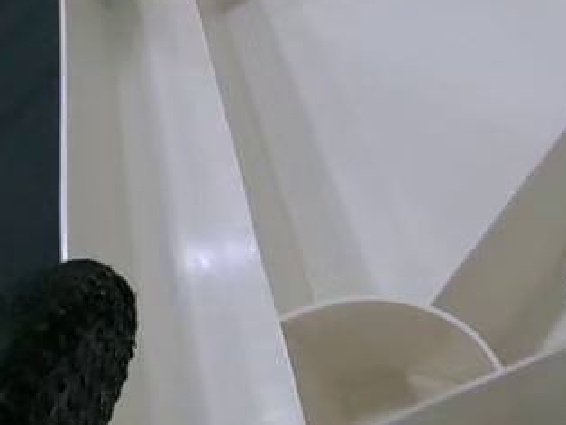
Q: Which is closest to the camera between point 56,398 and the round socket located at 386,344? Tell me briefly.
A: point 56,398
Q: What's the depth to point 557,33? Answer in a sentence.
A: I'd estimate 20.4 centimeters.
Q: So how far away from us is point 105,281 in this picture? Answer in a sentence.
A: Point 105,281 sits about 9.5 centimeters away.
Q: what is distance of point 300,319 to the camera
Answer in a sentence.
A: The depth is 14.9 centimeters.
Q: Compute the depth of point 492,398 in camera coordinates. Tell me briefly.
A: Estimated at 12.2 centimeters.
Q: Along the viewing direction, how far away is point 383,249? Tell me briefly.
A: Estimated at 18.5 centimeters.
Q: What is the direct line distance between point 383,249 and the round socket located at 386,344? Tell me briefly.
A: Approximately 4.0 centimeters.
